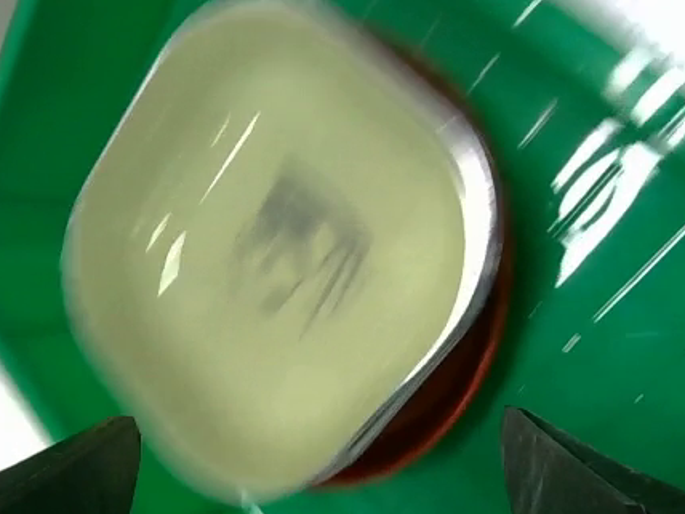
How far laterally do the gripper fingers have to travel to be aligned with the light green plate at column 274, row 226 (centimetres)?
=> left 1.9 cm
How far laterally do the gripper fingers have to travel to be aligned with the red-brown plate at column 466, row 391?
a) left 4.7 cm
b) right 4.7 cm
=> b
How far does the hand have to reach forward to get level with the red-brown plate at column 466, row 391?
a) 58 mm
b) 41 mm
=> b
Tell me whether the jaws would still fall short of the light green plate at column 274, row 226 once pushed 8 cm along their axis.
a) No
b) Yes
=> b
